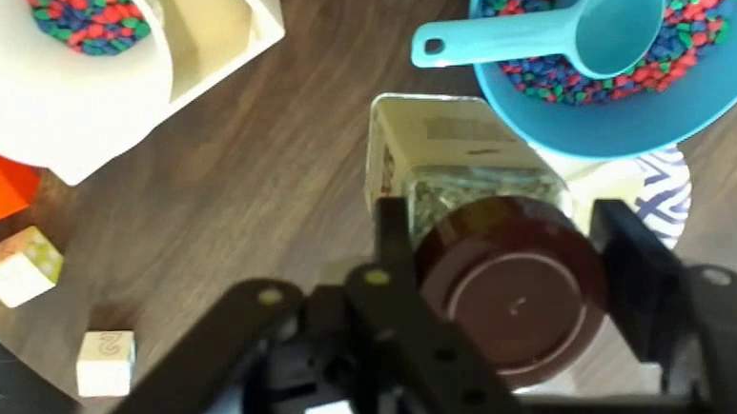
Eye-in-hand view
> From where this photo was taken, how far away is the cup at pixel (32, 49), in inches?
12.9
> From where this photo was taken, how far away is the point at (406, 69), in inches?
16.2
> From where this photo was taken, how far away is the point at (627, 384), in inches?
24.2
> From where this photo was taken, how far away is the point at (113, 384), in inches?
18.4
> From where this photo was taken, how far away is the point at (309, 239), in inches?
18.4
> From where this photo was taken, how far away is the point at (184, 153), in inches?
16.4
